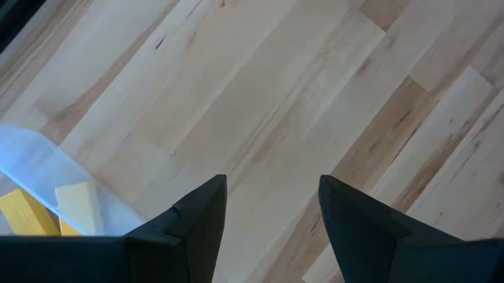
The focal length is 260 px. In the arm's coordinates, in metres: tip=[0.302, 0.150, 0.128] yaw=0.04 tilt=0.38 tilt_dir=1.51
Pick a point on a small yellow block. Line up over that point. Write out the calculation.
Small yellow block: at (30, 221)
Going straight down, the gripper lands at: (258, 167)
Error right in the image ≈ -0.203 m
Error up in the image ≈ -0.046 m
Image right, in the arm's axes = (cos(yaw), sin(yaw)) = (cos(0.04), sin(0.04)) = (0.999, 0.040)
Image up, in the arm's axes = (-sin(yaw), cos(yaw)) = (-0.040, 0.999)
Move = error right * image right + error up * image up = -0.203 * (0.999, 0.040) + (-0.046) * (-0.040, 0.999) = (-0.201, -0.054) m
New position = tip + move = (0.302, 0.150) + (-0.201, -0.054) = (0.101, 0.096) m
Distance to move = sqrt((-0.201)^2 + (-0.054)^2) = 0.208 m
Lined up already (within 0.02 m)? 0.208 >= 0.02, so no
